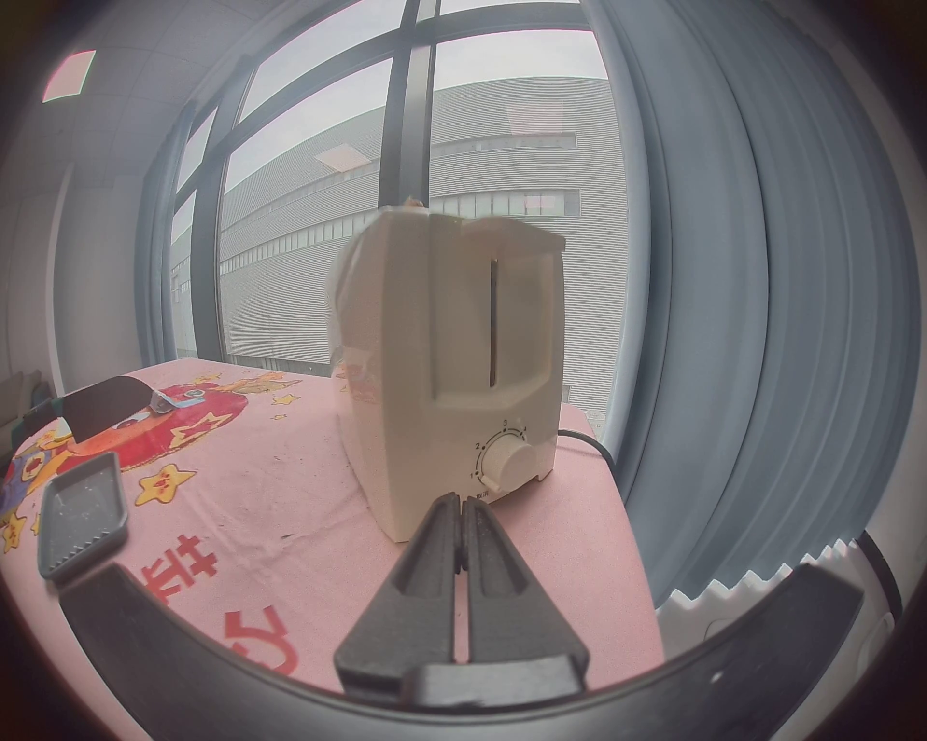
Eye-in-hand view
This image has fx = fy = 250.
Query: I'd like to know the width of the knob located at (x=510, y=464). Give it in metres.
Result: 0.033
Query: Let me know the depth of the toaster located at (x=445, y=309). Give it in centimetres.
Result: 10.0
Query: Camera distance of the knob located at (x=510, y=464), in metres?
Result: 0.124
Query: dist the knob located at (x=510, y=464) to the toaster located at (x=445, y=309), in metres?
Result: 0.083
